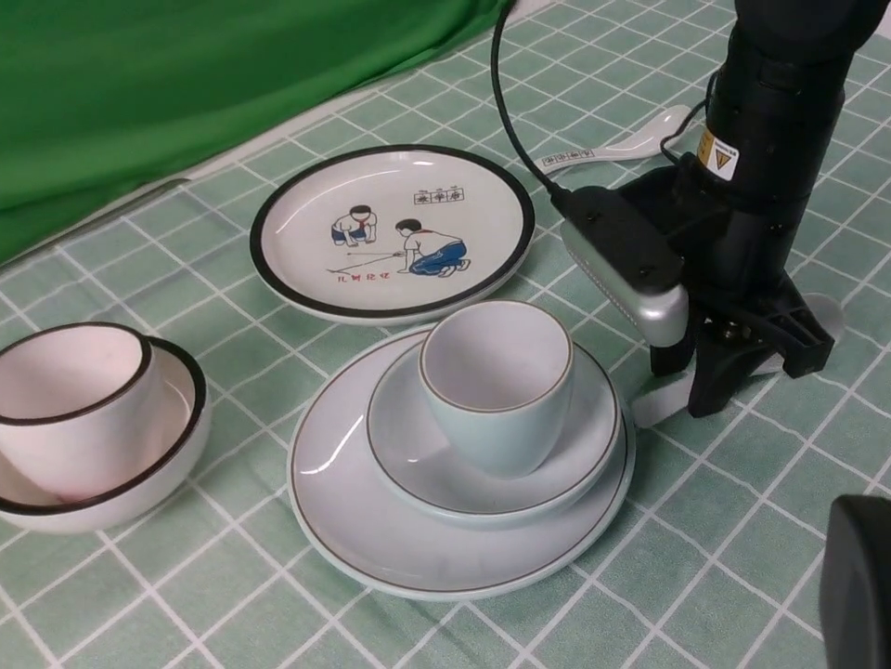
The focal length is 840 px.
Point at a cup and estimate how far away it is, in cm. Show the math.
Location: (497, 349)
Edges: (489, 473), (500, 300)
Size in pixels = √((500 − 489)² + (473 − 300)²) = 173 px
Actual size ≈ 8.6 cm
Distance = focal length × actual size ÷ size in pixels = 840 × 8.6 ÷ 173 = 41.8 cm
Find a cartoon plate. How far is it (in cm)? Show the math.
Location: (391, 235)
Edges: (251, 243), (533, 228)
Size in pixels = √((533 − 251)² + (243 − 228)²) = 282 px
Actual size ≈ 18.6 cm
Distance = focal length × actual size ÷ size in pixels = 840 × 18.6 ÷ 282 = 55.4 cm
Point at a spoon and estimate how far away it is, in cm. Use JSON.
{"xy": [638, 147], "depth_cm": 66.2}
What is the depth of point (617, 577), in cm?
41.1
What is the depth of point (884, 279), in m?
0.57
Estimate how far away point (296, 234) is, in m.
0.58
